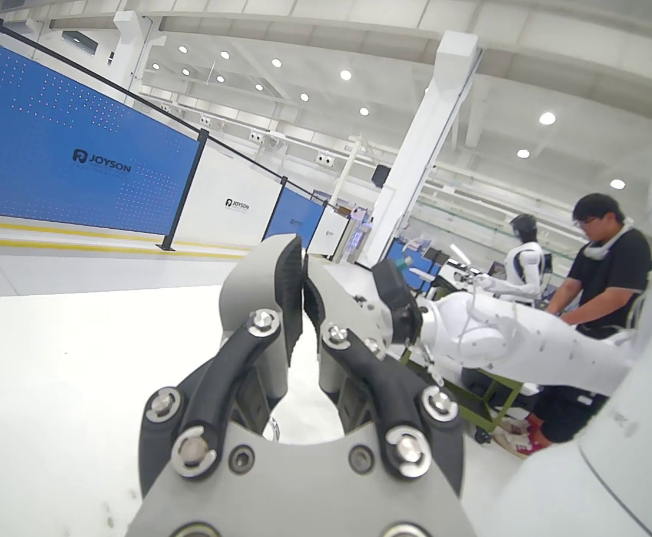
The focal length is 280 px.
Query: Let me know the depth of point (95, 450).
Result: Approximately 25.7 cm.
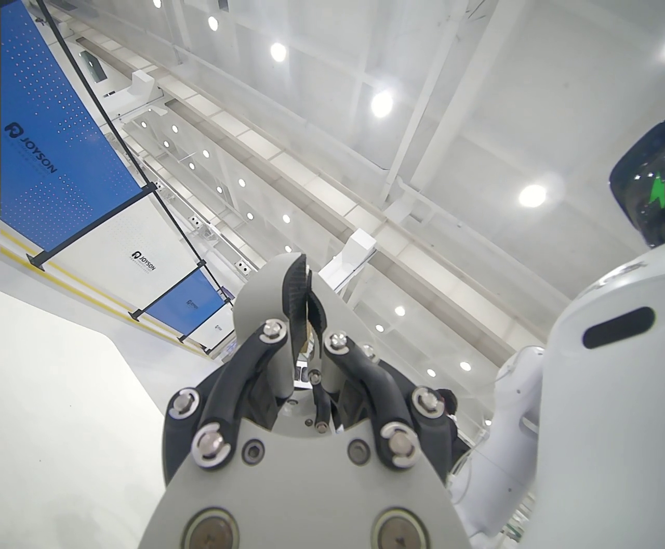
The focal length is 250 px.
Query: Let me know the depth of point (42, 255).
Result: Approximately 170.0 cm.
